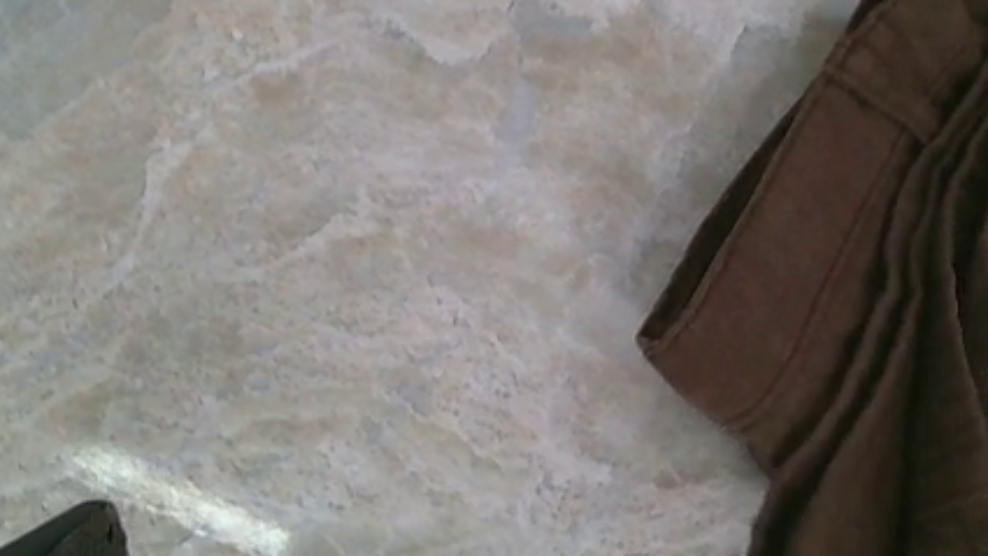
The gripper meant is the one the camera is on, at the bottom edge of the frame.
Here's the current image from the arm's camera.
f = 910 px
Compared with the fingertips, the waistband at <814, 222> sits off to the side by 2.8 inches to the right.
The gripper's remaining advance to be level with the waistband at <814, 222> is 6.3 inches.
